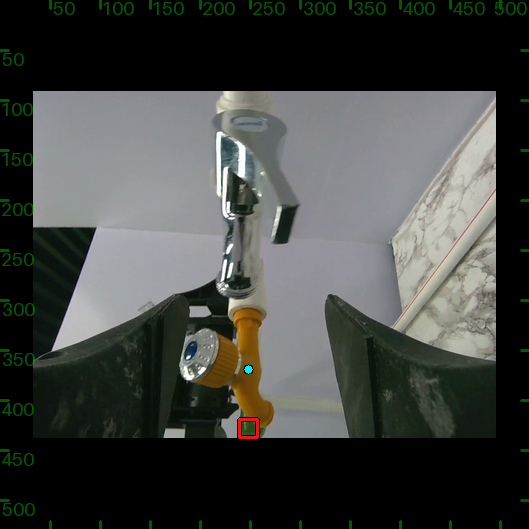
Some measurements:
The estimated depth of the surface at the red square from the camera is 33 cm.
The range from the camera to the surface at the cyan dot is 22 cm.
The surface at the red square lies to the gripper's left.
